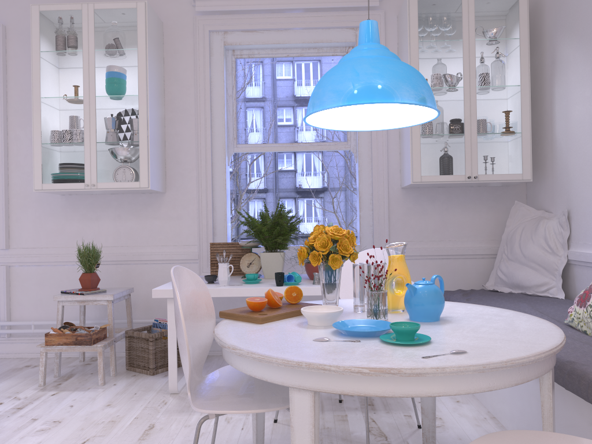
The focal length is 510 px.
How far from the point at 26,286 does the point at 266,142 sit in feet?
7.10

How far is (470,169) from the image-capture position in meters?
3.49

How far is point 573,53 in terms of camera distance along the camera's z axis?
3.15 metres

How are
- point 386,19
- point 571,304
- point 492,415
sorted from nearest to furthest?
point 492,415, point 571,304, point 386,19

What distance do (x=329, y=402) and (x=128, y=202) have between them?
2.18 meters

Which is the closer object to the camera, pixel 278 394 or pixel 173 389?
pixel 278 394

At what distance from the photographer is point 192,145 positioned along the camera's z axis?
155 inches

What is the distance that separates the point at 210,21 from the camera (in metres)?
3.93

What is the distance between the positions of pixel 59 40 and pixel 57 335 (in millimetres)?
2005

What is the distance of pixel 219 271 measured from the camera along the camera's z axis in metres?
3.05

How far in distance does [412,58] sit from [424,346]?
102 inches

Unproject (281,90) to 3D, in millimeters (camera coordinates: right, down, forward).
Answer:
(-117, -1044, 4070)

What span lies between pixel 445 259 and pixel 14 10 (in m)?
3.84

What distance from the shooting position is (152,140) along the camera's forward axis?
3.62 meters

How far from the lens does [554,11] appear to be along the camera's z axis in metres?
3.39

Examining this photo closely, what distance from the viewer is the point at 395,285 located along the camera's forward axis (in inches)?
79.0

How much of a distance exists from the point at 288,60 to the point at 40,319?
2.80 m

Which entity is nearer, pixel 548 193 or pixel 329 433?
pixel 329 433

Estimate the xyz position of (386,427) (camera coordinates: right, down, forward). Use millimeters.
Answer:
(430, 977, 2437)

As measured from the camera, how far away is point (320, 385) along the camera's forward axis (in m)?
1.28

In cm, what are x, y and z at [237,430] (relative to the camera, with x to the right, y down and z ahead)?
(-28, 99, 244)

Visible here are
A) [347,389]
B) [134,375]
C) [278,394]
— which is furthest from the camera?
[134,375]

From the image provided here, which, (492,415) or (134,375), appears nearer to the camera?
(492,415)
